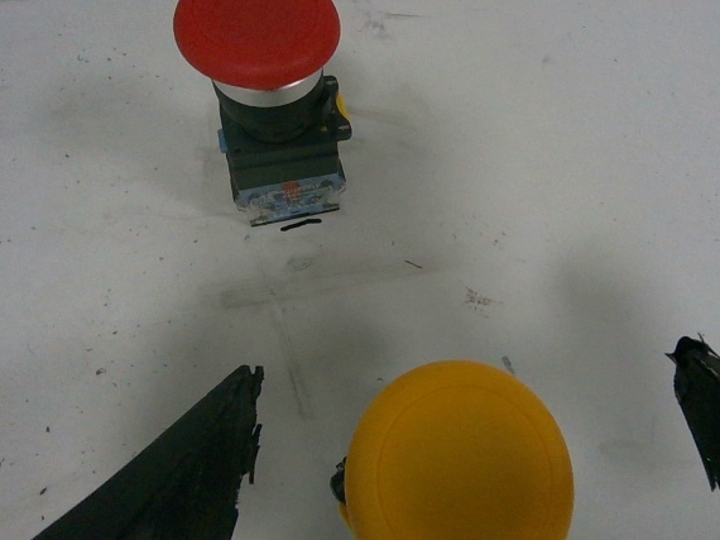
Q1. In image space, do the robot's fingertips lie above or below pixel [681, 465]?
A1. Above

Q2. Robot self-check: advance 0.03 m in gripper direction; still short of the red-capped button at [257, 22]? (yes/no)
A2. Yes

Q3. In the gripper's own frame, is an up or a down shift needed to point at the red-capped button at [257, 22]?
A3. Up

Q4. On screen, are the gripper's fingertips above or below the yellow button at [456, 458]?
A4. Above

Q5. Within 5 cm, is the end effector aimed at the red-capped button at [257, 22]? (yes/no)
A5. No

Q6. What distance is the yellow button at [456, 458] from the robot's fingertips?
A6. 0.8 in

